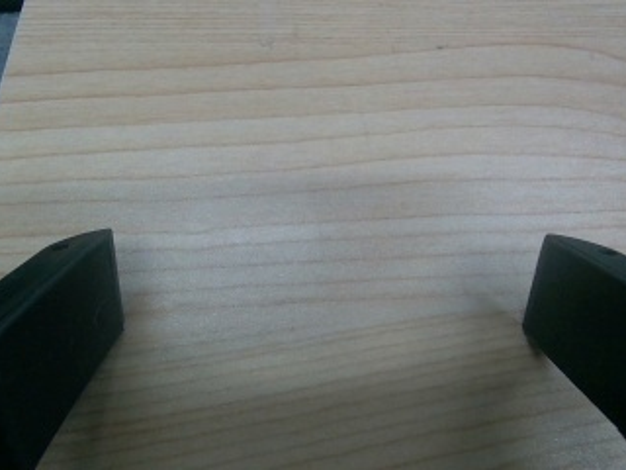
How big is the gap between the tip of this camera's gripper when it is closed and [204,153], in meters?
0.04

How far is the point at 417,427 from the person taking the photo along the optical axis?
0.10 meters

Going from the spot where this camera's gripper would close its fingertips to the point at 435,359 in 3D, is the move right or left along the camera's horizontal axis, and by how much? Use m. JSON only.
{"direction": "right", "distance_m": 0.027}

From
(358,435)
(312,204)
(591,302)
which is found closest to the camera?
(591,302)

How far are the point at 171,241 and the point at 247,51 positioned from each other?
2.72 inches

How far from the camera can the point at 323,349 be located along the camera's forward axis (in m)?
0.10

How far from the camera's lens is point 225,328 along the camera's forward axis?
0.10 m

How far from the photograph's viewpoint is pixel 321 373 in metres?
0.10

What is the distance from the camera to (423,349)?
102mm

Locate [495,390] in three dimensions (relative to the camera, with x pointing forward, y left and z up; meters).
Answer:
(0.100, -0.042, -0.036)

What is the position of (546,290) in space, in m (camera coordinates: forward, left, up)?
(0.080, -0.042, -0.010)

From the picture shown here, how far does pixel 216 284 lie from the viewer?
0.344ft

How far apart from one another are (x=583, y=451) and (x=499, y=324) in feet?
0.10

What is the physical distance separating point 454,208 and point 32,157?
12.0cm

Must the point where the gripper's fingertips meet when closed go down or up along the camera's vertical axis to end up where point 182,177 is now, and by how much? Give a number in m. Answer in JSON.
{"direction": "up", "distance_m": 0.024}

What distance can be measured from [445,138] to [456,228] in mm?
29

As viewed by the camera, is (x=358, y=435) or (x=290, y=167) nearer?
(x=358, y=435)

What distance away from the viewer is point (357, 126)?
0.416 feet

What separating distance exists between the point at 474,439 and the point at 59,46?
165 millimetres

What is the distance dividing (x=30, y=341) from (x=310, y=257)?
6.5cm

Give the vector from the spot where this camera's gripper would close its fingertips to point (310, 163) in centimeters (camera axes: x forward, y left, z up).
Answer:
(0.7, 0.3, 2.8)

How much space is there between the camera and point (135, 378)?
3.73 inches

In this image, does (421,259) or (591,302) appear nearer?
(591,302)

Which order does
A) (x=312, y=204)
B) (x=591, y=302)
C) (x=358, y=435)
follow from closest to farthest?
(x=591, y=302)
(x=358, y=435)
(x=312, y=204)

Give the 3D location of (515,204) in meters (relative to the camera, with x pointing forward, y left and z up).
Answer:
(0.119, -0.055, 0.008)

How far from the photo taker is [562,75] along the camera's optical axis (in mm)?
139

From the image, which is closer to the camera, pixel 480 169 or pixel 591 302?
pixel 591 302
